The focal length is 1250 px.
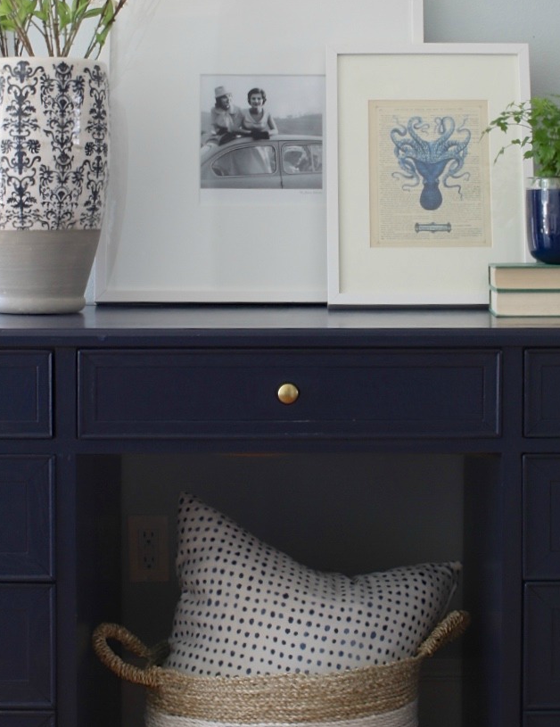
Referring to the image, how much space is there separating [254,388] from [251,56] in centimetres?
68

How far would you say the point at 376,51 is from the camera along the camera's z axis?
207cm

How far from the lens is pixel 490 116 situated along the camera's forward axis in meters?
2.09

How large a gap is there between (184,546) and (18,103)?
721mm

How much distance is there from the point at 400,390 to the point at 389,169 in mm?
504

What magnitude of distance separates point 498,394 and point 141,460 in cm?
76

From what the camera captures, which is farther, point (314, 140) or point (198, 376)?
point (314, 140)

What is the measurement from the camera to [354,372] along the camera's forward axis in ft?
5.66

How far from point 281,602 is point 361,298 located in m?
0.51

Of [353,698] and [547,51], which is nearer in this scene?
[353,698]

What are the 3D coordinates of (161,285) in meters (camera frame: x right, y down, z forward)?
(-0.20, -0.13, 2.12)

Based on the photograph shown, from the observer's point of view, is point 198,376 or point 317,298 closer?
point 198,376

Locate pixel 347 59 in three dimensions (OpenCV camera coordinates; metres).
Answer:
(0.11, -0.51, 2.08)

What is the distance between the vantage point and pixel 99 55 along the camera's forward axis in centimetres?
211

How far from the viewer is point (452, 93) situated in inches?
81.9

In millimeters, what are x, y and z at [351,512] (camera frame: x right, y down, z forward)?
(127, 263, 2225)

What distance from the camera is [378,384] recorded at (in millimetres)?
1728

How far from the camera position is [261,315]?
1967 mm

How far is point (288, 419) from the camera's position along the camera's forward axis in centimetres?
173

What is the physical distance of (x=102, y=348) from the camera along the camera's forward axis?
172 centimetres

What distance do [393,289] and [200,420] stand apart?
1.59 feet
